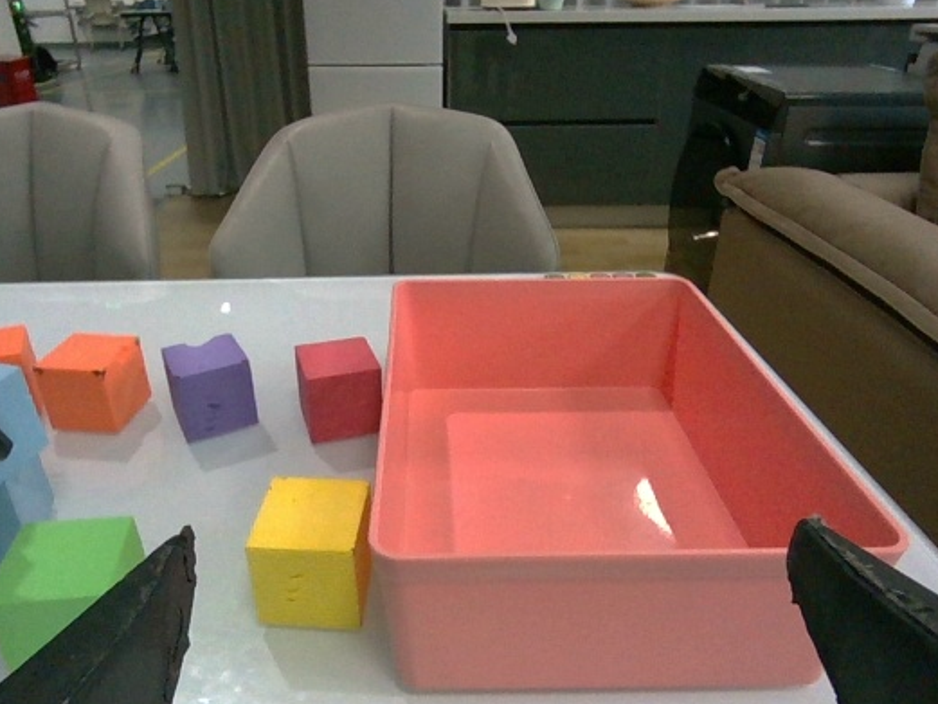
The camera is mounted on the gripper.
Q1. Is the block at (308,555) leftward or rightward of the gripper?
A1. Left

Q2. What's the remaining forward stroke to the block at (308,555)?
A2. 208 mm

